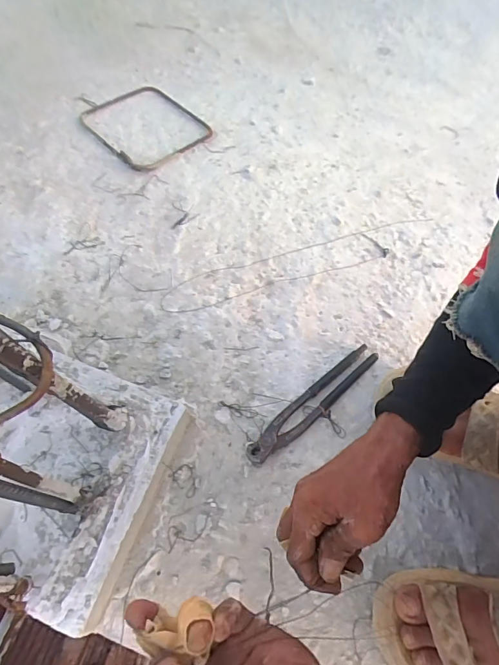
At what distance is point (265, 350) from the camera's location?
56.5cm

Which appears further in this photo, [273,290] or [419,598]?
[273,290]

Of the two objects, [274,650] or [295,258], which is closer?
[274,650]

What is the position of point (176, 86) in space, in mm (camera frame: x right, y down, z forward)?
(-161, -542, 867)

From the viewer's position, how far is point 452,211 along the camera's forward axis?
70.6cm

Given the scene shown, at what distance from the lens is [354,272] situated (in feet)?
2.072

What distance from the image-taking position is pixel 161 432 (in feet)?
1.475

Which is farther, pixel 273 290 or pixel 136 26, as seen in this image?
pixel 136 26

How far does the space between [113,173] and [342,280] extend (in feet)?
1.535

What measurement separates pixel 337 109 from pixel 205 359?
0.620m

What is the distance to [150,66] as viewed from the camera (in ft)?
2.972

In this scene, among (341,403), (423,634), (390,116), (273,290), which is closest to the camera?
(423,634)

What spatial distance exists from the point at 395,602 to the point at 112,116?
0.951m

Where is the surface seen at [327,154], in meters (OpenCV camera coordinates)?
(0.149, -0.341, 0.755)

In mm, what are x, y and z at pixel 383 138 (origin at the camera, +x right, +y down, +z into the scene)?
(265, -383, 779)

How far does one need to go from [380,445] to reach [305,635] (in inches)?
9.70

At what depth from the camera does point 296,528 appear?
0.334m

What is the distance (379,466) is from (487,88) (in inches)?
37.79

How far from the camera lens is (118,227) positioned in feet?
2.217

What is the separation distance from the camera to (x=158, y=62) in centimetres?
90.7

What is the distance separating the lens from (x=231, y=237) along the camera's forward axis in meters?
0.658

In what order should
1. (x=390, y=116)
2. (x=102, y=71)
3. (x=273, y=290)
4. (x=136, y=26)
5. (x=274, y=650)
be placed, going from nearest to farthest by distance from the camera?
(x=274, y=650)
(x=273, y=290)
(x=390, y=116)
(x=102, y=71)
(x=136, y=26)

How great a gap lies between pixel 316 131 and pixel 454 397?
24.47 inches
